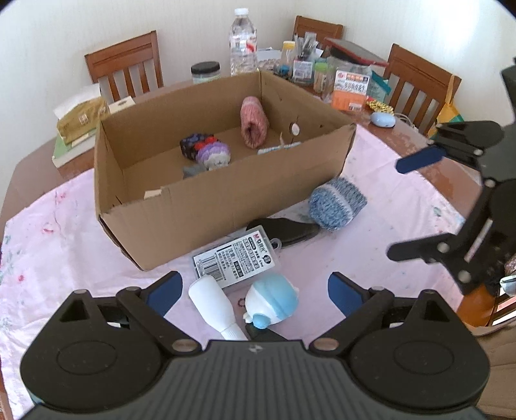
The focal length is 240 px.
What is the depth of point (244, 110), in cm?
35.5
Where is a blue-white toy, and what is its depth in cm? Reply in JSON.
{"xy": [274, 299], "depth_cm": 19.7}
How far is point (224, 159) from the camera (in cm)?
34.0
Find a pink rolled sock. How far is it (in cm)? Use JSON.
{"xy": [254, 123], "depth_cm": 35.8}
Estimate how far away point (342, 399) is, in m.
0.038
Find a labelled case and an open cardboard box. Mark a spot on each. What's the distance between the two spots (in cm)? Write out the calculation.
Labelled case: at (237, 257), depth ≈ 24.7 cm
Open cardboard box: at (232, 200), depth ≈ 23.7 cm
Offset in the image plane ≈ 5.8 cm
Depth offset = 24.7 - 23.7 = 1.0 cm
Distance = sqrt(offset in the image plane^2 + depth offset^2) = sqrt(5.8^2 + 1.0^2) = 5.9 cm
